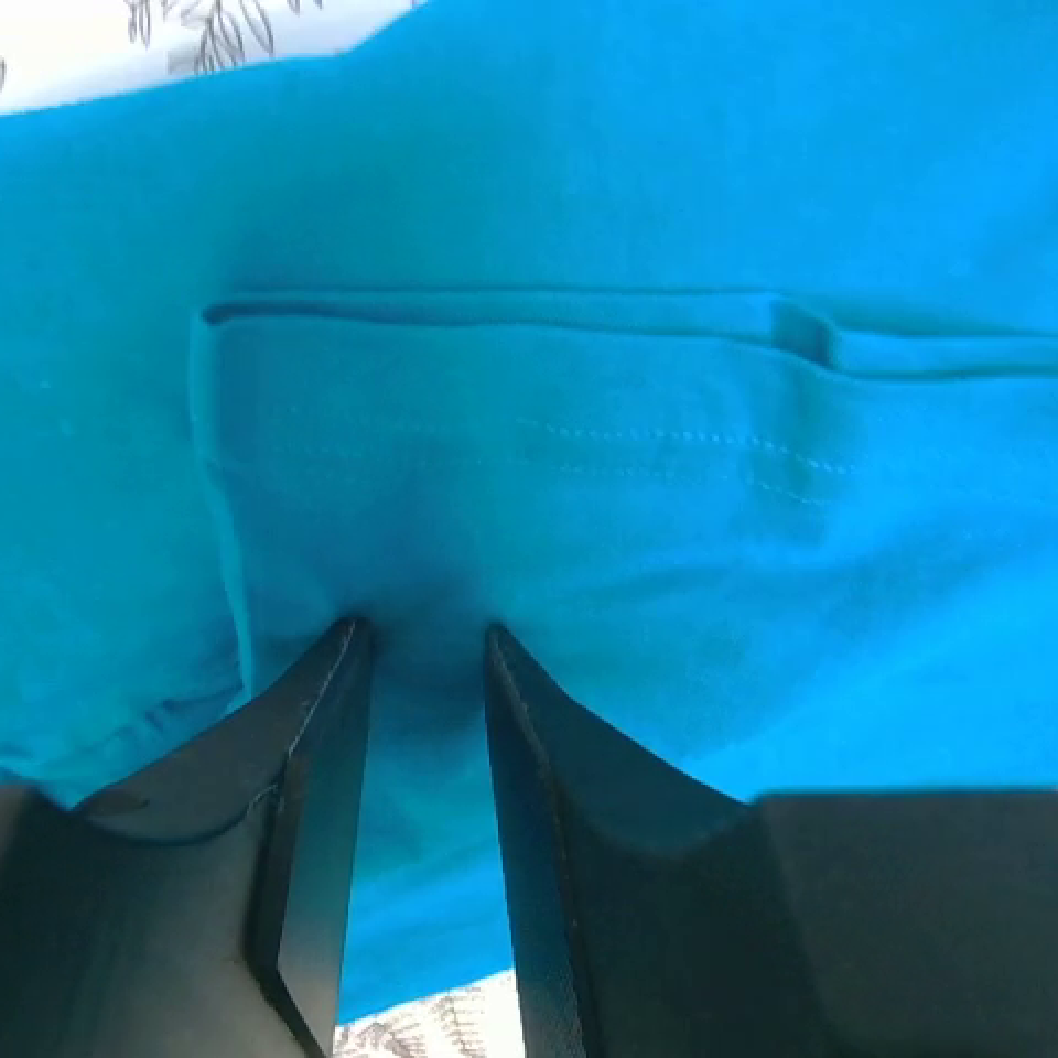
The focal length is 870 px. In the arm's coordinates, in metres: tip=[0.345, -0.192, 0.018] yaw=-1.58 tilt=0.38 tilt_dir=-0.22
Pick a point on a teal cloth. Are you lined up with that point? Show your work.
Teal cloth: pixel (697, 342)
Going straight down, the gripper lands at: (420, 641)
Error right in the picture: about 0.041 m
Error up in the picture: about 0.052 m
Picture right, in the arm's axes = (cos(yaw), sin(yaw)) = (cos(-1.58), sin(-1.58)) = (-0.009, -1.000)
Picture up, in the arm's axes = (-sin(yaw), cos(yaw)) = (1.000, -0.009)
Move = error right * picture right + error up * picture up = 0.041 * (-0.009, -1.000) + 0.052 * (1.000, -0.009) = (0.052, -0.041) m
Target = tip + move = (0.345, -0.192) + (0.052, -0.041) = (0.397, -0.233) m
Length of the move = sqrt(0.052^2 + (-0.041)^2) = 0.066 m
Lined up (within 0.02 m)? 0.066 >= 0.02, so no
